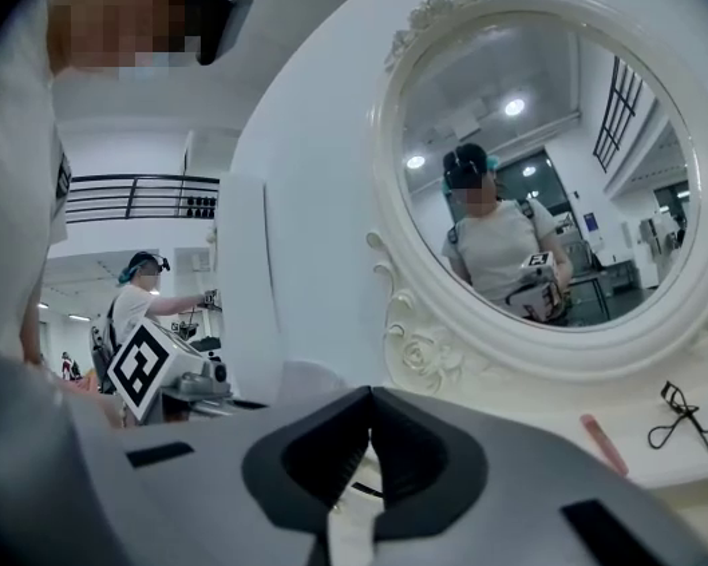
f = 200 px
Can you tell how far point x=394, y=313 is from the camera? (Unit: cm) 34.5 centimeters
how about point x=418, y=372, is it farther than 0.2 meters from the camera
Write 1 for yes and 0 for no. 1
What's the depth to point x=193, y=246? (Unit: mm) 2707 millimeters
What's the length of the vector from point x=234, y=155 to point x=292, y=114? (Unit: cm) 249.2 centimeters
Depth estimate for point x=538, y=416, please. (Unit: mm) 162 millimeters
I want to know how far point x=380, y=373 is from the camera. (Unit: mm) 433 millimeters
